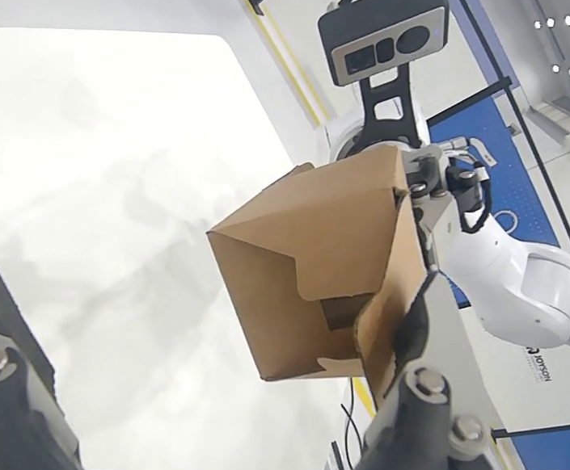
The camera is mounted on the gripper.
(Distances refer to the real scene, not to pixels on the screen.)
the point at x=105, y=106 ↔ the point at x=32, y=459 distance	393 mm.
the point at x=389, y=337/the point at x=73, y=260 closer to camera	The point at x=389, y=337.
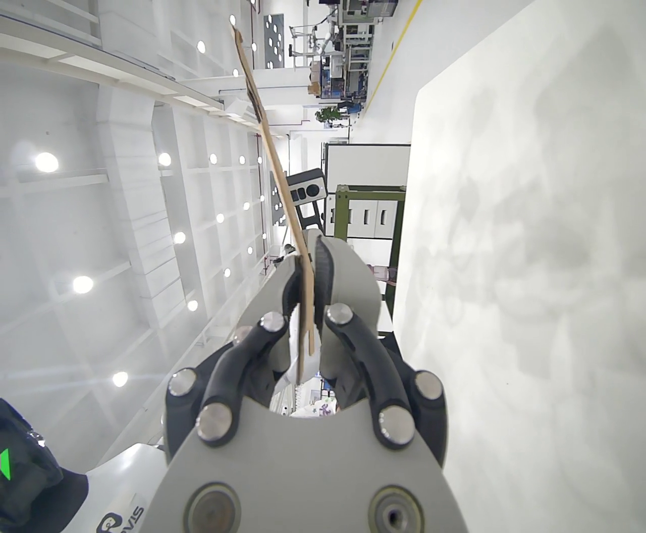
the point at x=253, y=233 ↔ the point at x=482, y=448 distance	7087 mm.
the point at x=253, y=233/the point at x=284, y=296 closer to camera	The point at x=284, y=296.
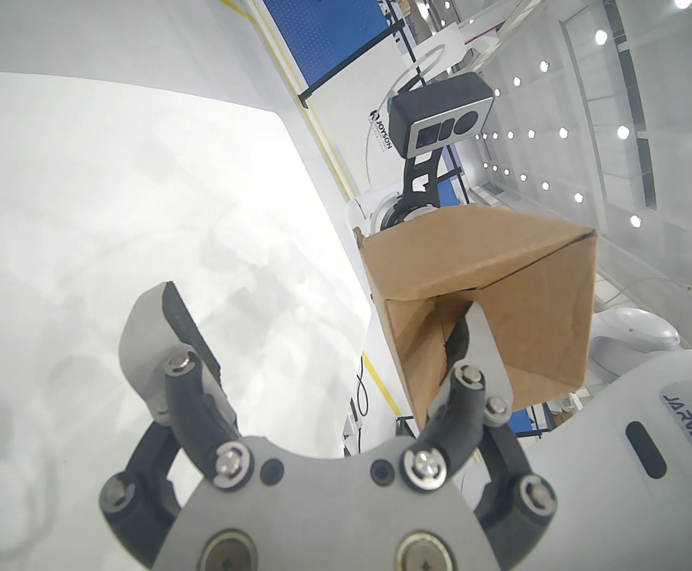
the point at x=413, y=139 ↔ the point at x=450, y=127 distance	28 mm.
the point at x=565, y=92/the point at x=398, y=196 closer to camera	The point at x=398, y=196.
